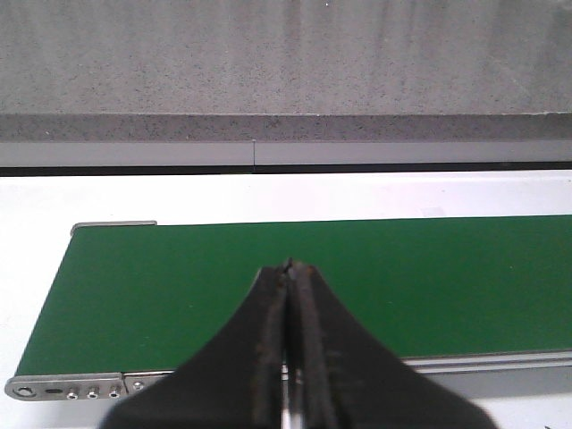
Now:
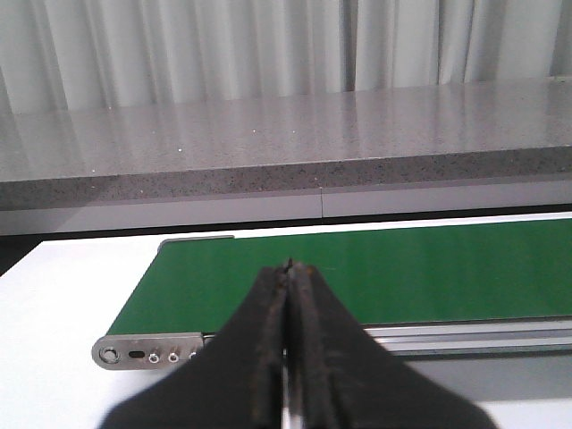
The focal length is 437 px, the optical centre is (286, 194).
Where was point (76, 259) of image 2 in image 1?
out of view
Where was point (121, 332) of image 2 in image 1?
[33, 369]
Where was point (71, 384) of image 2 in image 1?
out of view
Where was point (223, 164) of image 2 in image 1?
[144, 108]
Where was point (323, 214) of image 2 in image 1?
[254, 163]
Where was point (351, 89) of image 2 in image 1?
out of view
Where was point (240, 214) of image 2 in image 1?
[165, 159]
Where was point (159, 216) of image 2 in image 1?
[71, 157]
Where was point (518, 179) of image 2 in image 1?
[451, 141]
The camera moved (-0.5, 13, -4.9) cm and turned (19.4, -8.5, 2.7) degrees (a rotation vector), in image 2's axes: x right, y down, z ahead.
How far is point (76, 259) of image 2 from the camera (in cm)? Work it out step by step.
Match in image 1: out of view, so can't triangulate
Depth by eye: about 58.7 cm
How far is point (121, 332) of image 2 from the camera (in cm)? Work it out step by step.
Match in image 1: (33, 369)
Lens distortion: small
With the camera's turn undone = (33, 369) rotated by (-19.4, 8.5, -2.7) degrees = (82, 565)
Disparity in y = 565 - 332 = 233 px
Pixels from centre = 565 - 194 = 371 px
Depth = (focal length * move down - pixels from centre * move ahead) / disparity = (437 * 13 - 371 * (-4.9)) / 233 = (5681 - (-1817.9)) / 233 = 7498.9 / 233 = 32.2 cm
